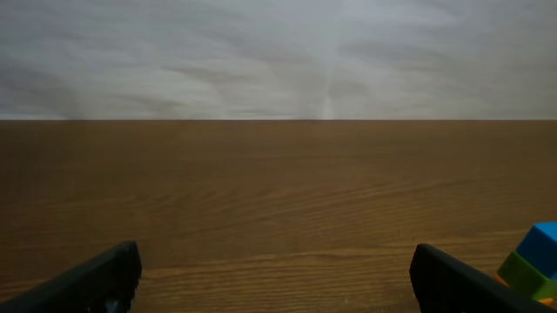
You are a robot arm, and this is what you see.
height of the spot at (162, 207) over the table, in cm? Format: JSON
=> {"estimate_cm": 0}
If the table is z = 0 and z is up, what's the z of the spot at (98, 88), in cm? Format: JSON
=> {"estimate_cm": 7}
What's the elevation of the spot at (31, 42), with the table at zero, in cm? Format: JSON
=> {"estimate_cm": 15}
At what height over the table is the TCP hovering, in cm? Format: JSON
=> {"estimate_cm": 18}
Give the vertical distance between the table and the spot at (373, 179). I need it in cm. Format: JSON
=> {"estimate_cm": 0}
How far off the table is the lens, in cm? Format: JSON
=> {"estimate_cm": 26}
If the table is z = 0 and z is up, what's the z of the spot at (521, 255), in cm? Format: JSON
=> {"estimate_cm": 9}
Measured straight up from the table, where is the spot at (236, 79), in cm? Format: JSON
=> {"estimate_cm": 9}
